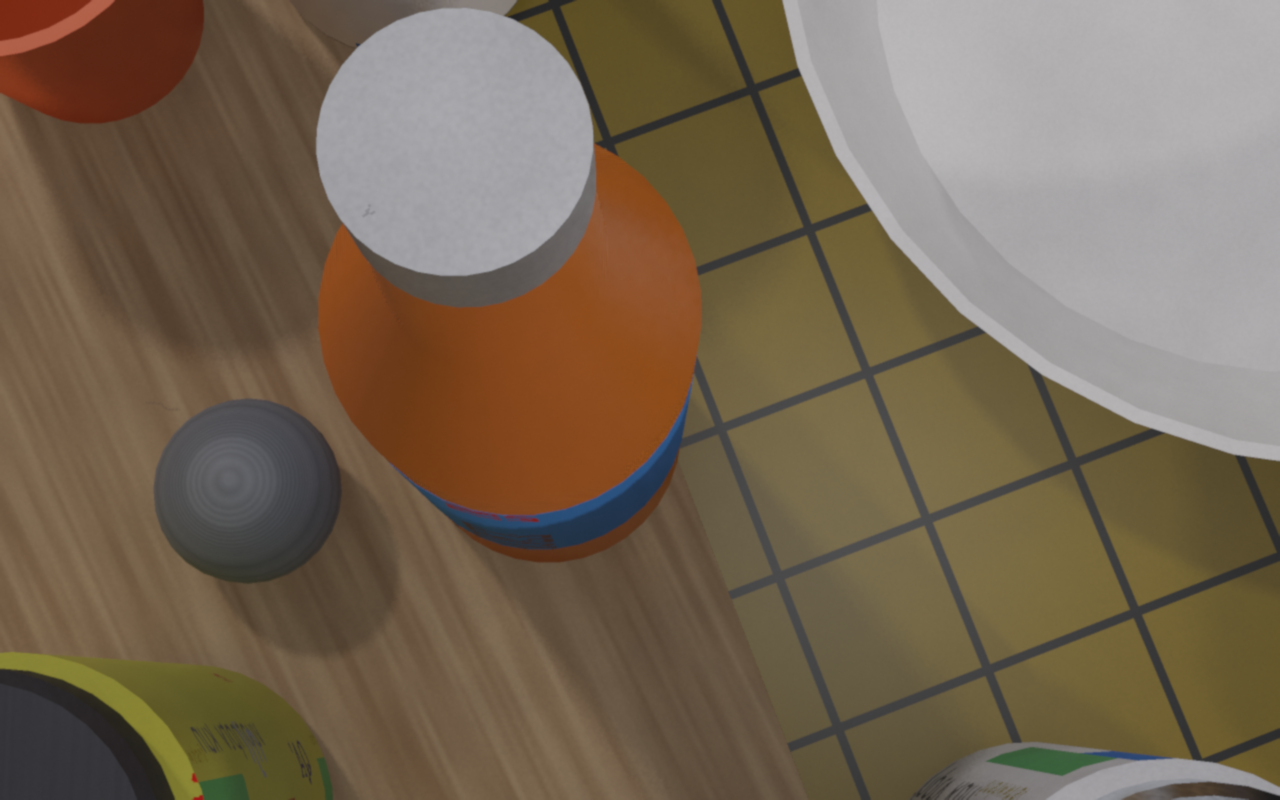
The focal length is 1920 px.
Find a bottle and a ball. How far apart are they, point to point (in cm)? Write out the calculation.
Bottle: at (501, 288), depth ≈ 21.5 cm
Ball: at (247, 491), depth ≈ 39.5 cm
Gap in the image plane ≈ 7.2 cm
Depth gap = 39.5 - 21.5 = 18.0 cm
Distance = √(gap in the image plane² + depth gap²) = √(7.2² + 18.0²) = 19.4 cm
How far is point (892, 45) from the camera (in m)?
0.446
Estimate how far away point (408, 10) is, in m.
0.416
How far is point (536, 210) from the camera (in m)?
0.207
